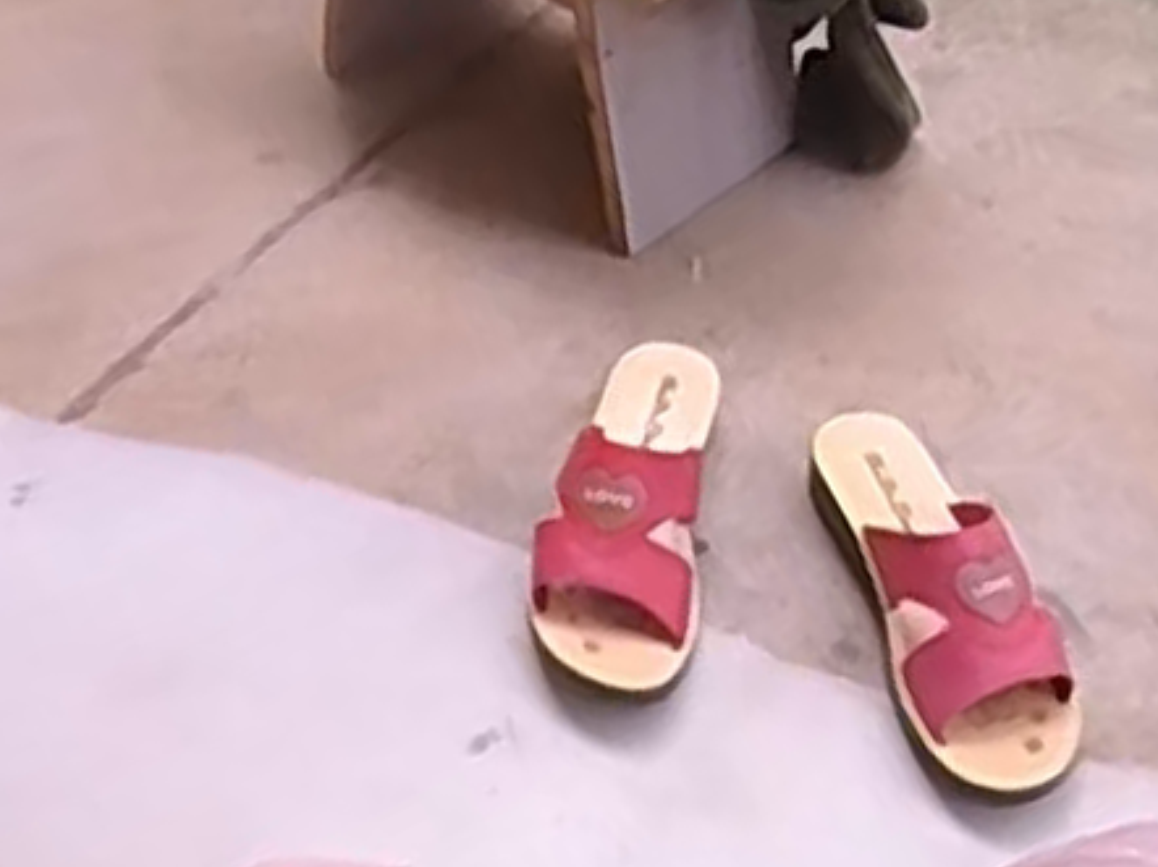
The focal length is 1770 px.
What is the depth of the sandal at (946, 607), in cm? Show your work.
Edges: (874, 412), (1029, 800)
Actual size ≈ 21.2 cm
Size in the image = √((1029 - 874)² + (800 - 412)²) = 418 px
Distance from the camera = focal length × actual size / size in the image = 1770 × 21.2 / 418 = 89.8 cm
